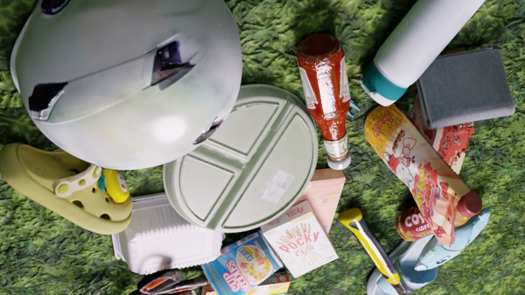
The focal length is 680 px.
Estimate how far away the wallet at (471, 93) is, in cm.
94.1
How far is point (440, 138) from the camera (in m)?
0.988
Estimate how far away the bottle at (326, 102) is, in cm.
90.3
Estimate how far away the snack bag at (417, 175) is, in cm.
95.4
